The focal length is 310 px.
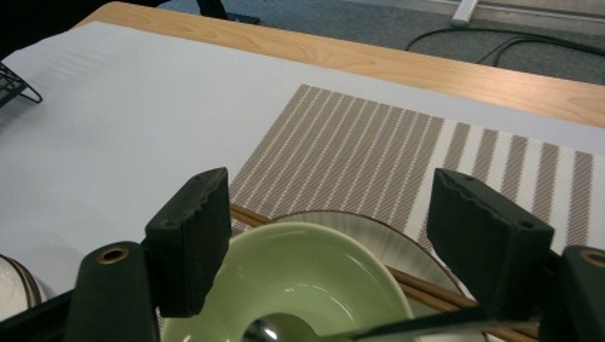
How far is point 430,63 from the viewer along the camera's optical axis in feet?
1.17

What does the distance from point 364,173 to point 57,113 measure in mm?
380

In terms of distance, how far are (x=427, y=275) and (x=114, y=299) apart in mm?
182

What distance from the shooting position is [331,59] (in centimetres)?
38.8

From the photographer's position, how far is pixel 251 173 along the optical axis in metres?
0.28

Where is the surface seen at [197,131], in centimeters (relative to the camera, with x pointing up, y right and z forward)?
(4.0, -10.9, 32.6)

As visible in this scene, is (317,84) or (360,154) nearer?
(360,154)

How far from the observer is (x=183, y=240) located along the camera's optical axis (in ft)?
0.22

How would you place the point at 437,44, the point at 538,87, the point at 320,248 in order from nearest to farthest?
the point at 320,248 → the point at 538,87 → the point at 437,44

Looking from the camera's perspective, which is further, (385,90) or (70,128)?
(70,128)

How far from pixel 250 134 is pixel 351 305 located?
0.19 m

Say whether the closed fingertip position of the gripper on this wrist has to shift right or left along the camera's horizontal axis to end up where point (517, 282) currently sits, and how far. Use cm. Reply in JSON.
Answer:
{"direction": "right", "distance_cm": 3.8}

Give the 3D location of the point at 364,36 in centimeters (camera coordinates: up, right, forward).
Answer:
(61.3, 28.9, 141.4)

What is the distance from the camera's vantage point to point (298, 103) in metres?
0.33

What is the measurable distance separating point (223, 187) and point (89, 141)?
0.34 m

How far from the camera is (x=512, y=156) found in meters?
0.26

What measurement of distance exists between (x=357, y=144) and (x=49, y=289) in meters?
0.29

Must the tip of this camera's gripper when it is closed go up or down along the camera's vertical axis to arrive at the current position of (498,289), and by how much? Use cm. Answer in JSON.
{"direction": "down", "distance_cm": 2.0}

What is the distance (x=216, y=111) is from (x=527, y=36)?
1461 millimetres

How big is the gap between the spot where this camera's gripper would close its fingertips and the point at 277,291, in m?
0.12

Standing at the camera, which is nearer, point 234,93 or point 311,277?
point 311,277

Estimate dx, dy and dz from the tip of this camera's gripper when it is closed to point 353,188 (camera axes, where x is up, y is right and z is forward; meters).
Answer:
(-0.009, 0.034, 0.148)

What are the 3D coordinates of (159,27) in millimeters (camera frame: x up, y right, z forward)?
(226, -226, 489)

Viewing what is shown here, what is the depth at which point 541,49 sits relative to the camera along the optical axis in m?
1.21

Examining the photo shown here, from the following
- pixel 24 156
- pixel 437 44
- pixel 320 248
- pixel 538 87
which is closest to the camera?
pixel 320 248

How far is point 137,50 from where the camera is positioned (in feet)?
1.42

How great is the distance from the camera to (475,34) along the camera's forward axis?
131.1cm
